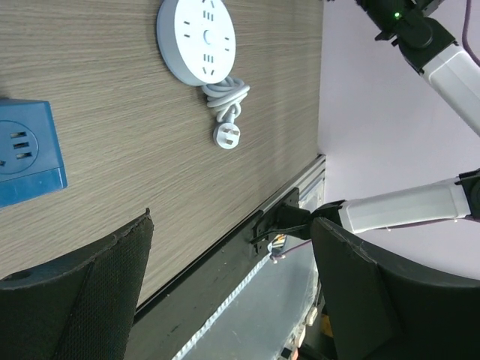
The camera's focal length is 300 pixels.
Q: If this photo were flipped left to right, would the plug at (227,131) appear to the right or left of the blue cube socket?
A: Left.
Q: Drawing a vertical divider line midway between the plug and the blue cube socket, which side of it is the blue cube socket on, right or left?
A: Left.
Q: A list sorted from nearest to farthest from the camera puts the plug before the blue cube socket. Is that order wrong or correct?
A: Wrong.
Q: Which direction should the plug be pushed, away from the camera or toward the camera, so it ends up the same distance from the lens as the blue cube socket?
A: Toward the camera.
